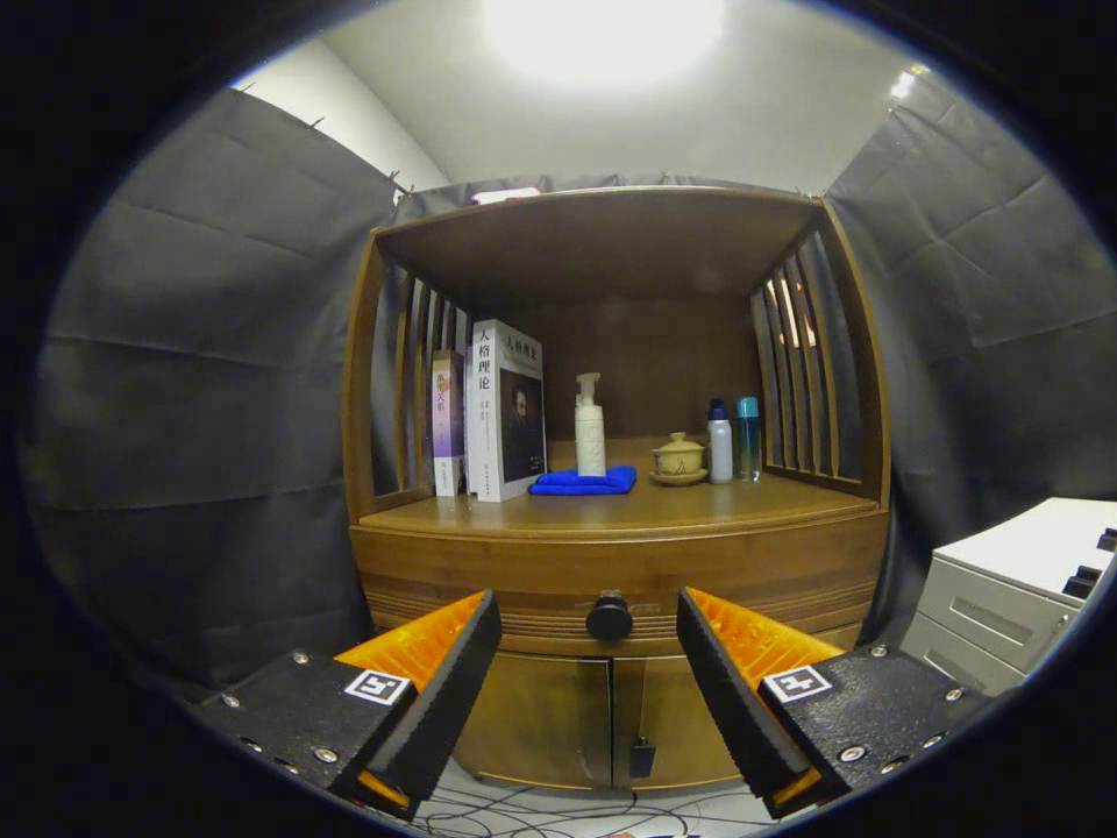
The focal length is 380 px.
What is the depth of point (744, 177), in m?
1.474
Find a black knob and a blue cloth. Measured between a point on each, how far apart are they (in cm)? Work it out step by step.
Black knob: pixel (607, 620), depth ≈ 25.7 cm
Blue cloth: pixel (561, 481), depth ≈ 51.4 cm
Offset across the image ≈ 10.2 cm
Depth offset = 51.4 − 25.7 = 25.7 cm
Straight-line distance = √(offset across the image² + depth offset²) = √(10.2² + 25.7²) = 27.7 cm
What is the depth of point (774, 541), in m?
0.280
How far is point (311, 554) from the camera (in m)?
0.711
